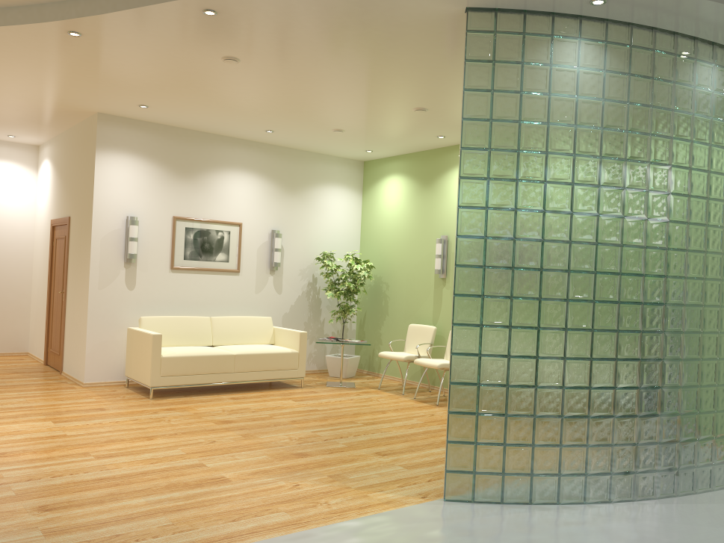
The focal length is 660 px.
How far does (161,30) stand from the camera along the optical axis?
522cm

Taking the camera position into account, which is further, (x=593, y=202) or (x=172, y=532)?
(x=593, y=202)

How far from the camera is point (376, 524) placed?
3993 mm

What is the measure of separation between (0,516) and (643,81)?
5.00 meters

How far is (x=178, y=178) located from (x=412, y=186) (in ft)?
10.7

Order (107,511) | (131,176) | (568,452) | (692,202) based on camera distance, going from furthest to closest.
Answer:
1. (131,176)
2. (692,202)
3. (568,452)
4. (107,511)

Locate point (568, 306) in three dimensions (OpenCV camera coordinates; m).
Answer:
(1.42, 0.24, 4.52)

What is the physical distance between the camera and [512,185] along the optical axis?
449 centimetres

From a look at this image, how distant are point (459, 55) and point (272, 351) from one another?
4553mm

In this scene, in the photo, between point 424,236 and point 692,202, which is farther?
point 424,236

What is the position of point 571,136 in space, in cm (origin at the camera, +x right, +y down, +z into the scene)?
(144, -93, 453)

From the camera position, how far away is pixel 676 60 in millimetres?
4751

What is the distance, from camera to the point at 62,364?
890 centimetres

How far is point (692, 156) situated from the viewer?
4819 millimetres

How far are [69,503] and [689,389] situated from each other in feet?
14.2

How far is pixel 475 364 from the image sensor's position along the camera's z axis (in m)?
4.48

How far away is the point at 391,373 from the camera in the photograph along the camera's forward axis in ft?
32.3

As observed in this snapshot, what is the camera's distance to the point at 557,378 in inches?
178

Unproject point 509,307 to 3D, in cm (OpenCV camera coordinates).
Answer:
(100, 24, 448)

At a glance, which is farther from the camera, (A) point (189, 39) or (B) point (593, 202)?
(A) point (189, 39)

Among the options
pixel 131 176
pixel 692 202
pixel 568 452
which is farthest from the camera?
pixel 131 176

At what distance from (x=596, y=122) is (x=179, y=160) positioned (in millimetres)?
5818

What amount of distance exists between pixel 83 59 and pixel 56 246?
4.21 m
